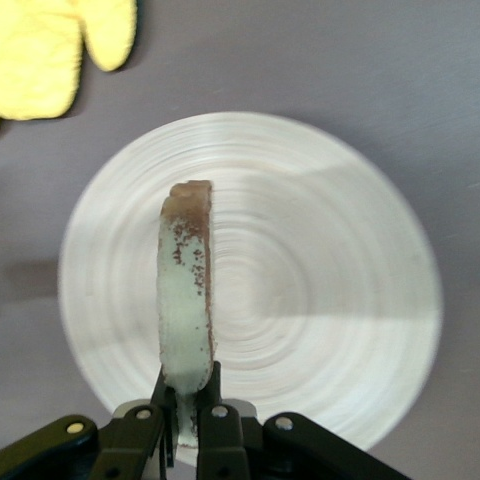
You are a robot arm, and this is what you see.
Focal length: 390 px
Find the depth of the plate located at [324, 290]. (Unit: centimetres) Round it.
Maybe 31 centimetres.
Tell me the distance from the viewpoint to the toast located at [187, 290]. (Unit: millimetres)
About 118 millimetres.
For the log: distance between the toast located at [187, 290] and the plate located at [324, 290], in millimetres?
~213 millimetres
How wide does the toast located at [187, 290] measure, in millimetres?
17 millimetres wide.
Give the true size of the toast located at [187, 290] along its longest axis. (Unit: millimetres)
91 millimetres.
